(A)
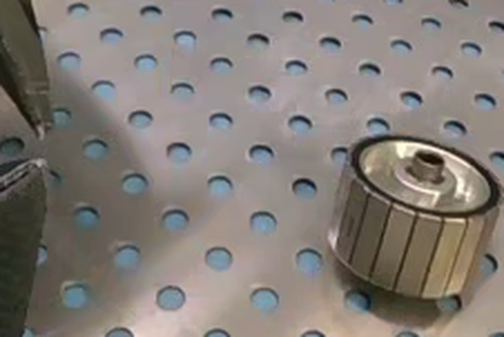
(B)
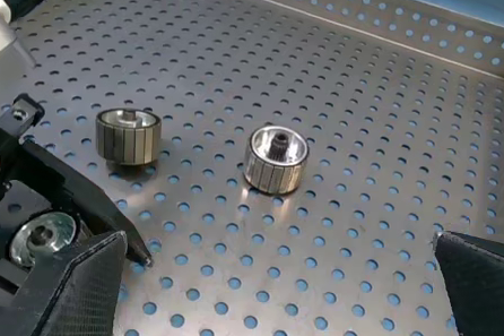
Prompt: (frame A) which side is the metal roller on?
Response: Right.

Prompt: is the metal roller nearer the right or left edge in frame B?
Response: Left.

